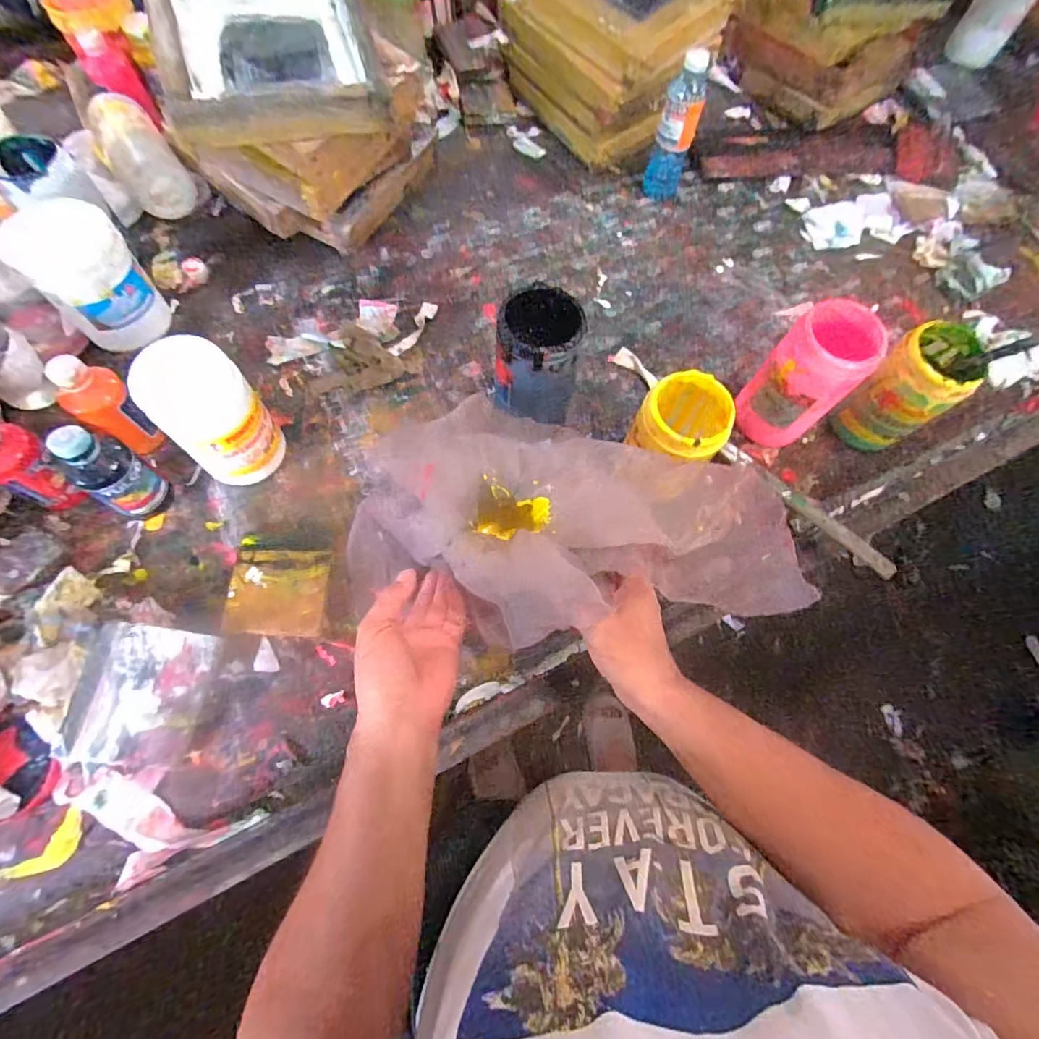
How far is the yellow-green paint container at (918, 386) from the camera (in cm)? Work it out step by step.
Endpoints: (833, 431), (979, 338)
Real span ≈ 21.2 cm
Span in pixels = √((979 − 833)² + (431 − 338)²) = 173 px
Focal length ≈ 510 px
Depth = focal length × real span / span in pixels = 510 × 21.2 / 173 = 62.5 cm
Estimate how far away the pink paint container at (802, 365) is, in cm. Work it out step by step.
Endpoints: (739, 432), (873, 311)
Real span ≈ 21.7 cm
Span in pixels = √((873 − 739)² + (432 − 311)²) = 181 px
Depth = focal length × real span / span in pixels = 510 × 21.7 / 181 = 61.1 cm
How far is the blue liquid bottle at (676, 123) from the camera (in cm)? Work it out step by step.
Endpoints: (700, 46), (656, 200)
Real span ≈ 24.4 cm
Span in pixels = √((700 − 656)² + (200 − 46)²) = 160 px
Depth = focal length × real span / span in pixels = 510 × 24.4 / 160 = 77.8 cm
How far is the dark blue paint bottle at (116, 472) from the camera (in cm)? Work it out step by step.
Endpoints: (49, 432), (165, 509)
Real span ≈ 14.7 cm
Span in pixels = √((165 − 49)² + (509 − 432)²) = 139 px
Depth = focal length × real span / span in pixels = 510 × 14.7 / 139 = 53.9 cm
